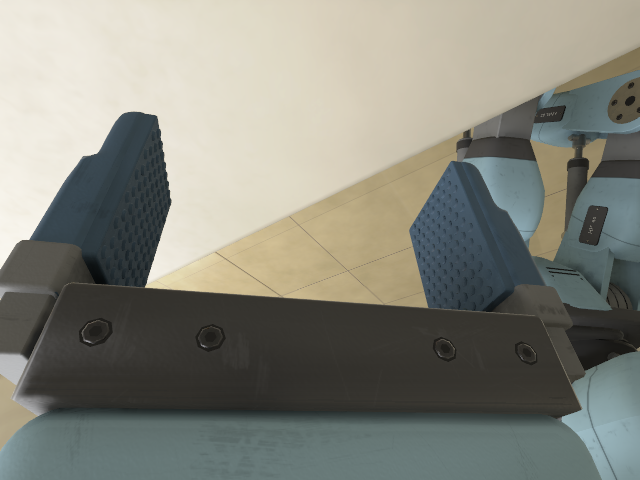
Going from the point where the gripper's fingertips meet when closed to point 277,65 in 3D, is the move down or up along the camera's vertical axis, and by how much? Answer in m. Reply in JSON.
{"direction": "up", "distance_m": 0.164}

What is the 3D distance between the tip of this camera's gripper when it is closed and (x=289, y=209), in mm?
427

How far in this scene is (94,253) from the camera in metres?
0.074

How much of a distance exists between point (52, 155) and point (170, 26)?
24.9 centimetres

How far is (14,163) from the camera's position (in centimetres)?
47.2

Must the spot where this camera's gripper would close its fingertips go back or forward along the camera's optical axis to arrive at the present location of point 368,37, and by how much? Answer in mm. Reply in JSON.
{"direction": "forward", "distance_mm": 234}

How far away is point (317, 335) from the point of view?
0.214 ft

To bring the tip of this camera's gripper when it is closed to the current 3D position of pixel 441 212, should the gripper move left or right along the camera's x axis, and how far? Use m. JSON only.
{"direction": "right", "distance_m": 0.048}

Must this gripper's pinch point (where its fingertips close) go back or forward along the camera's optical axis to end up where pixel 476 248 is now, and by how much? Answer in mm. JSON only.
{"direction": "back", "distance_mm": 26}

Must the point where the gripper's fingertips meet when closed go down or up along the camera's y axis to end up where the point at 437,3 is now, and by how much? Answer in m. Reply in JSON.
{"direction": "up", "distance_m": 0.203}

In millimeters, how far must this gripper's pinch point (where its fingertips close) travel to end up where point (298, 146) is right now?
349

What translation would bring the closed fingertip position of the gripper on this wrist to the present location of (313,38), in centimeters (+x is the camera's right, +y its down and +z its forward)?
(-0.1, -18.2, 23.3)

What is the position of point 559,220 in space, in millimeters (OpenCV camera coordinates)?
(1173, -96, 1768)

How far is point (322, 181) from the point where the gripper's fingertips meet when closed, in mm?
387

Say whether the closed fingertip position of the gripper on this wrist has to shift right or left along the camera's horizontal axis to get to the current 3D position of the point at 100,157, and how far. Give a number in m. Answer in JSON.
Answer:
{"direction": "left", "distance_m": 0.050}

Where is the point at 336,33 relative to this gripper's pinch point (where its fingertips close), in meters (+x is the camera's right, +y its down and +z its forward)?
(0.022, -0.185, 0.230)

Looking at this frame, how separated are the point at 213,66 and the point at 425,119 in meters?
0.250

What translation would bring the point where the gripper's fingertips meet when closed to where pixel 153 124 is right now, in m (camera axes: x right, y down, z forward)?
(-0.043, -0.012, -0.026)

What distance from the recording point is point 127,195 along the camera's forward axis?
3.44 inches

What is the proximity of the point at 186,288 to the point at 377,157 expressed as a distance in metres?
1.935
